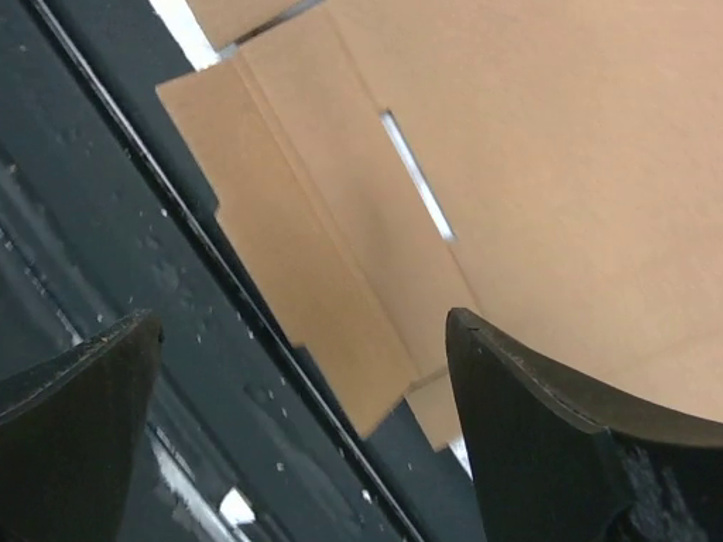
[INFO] forward reach from fingertips to the paper box at pixel x=503, y=119: 7.1cm
[INFO] L/R offset from the gripper to the paper box at pixel x=503, y=119: right 6.7cm
[INFO] end effector tip to the black frame rail at pixel x=37, y=189 distance: 12.6cm
